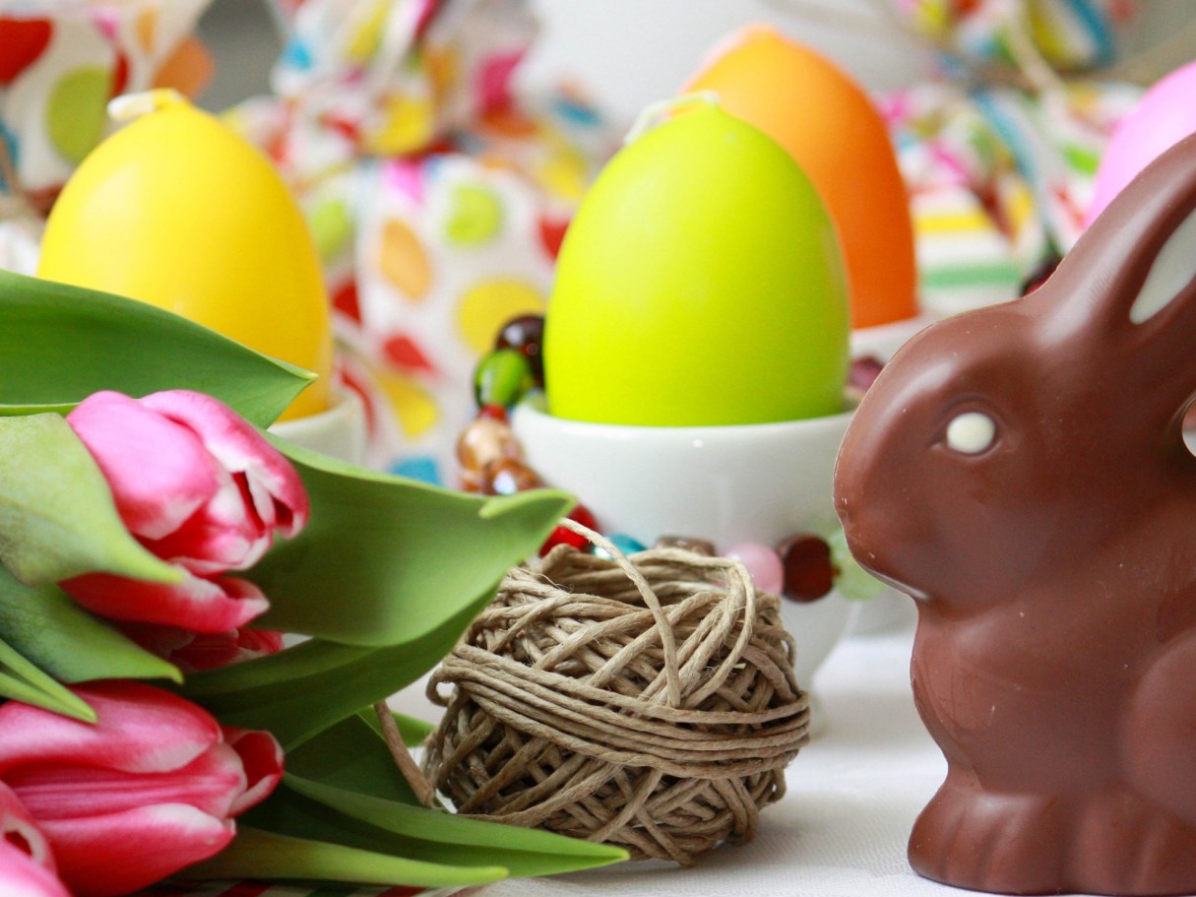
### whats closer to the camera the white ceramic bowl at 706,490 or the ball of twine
ball of twine

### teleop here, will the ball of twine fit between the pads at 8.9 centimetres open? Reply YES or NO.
YES

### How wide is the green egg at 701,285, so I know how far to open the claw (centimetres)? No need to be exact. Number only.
5

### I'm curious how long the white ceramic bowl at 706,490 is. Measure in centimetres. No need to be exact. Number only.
6

